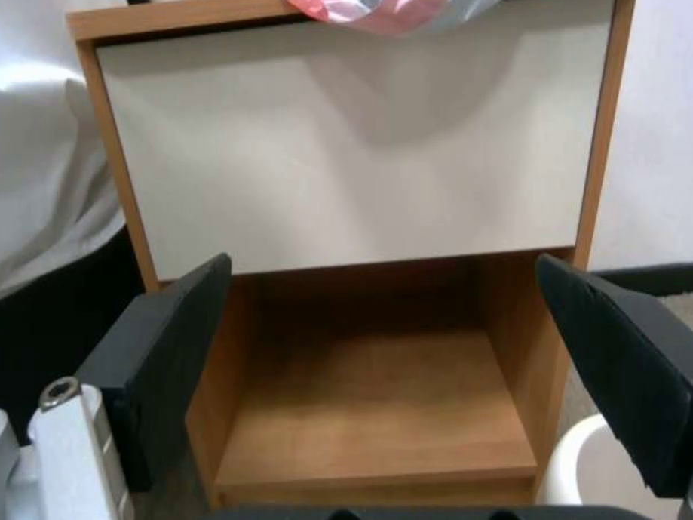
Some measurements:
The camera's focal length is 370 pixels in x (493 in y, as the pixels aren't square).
Which has the larger distance to the camera, point <673, 176> or point <369, 40>? Point <673, 176>
Which sits closer to the camera, point <308, 484> or point <56, 311>, in this frame? Point <56, 311>
Estimate the camera's range to point <370, 479>. In millimetres, please. Roughly is fine. Say it as you would aloud. Four hundred fifty-one millimetres
How far would I have to move to get from point <308, 484> to point <673, 176> in a straight line (millimetres)? Roughly is fine. Say it as you would aloud. Seven hundred thirty-four millimetres
Could you estimate how far point <292, 288> is from the camera (millimetres)? Roughly is fine. Say it as you would aloud. Six hundred ninety-six millimetres
the depth at point <311, 28> (millimetres)? Roughly is fine. Say it as you would aloud. Two hundred forty-five millimetres
Taking depth into account, what's the distance between point <369, 40> and point <311, 28> (millimetres)? Roughly is fine. Say it as you would aloud. Thirty-nine millimetres
